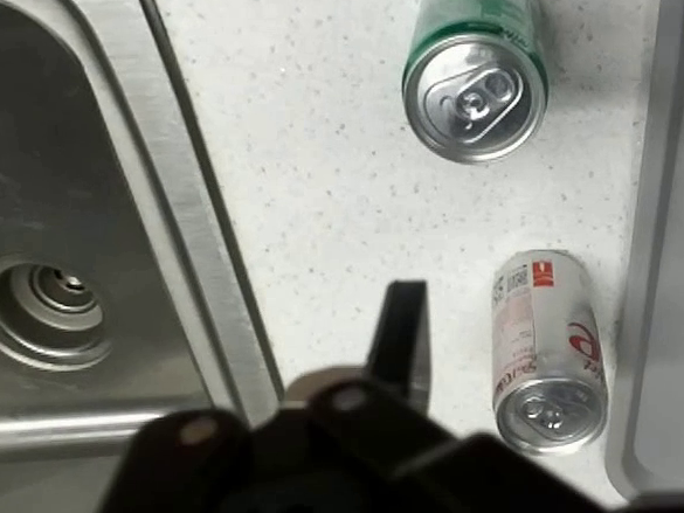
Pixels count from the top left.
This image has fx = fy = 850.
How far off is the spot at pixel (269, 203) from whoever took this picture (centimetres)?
~48.3 centimetres
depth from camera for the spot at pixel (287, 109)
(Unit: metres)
~0.448 metres
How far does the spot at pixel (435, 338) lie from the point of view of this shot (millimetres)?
~520 millimetres
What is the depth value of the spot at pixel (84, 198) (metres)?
~0.661 metres
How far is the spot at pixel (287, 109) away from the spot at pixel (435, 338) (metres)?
~0.168 metres
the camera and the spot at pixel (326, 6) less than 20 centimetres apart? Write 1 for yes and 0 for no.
0
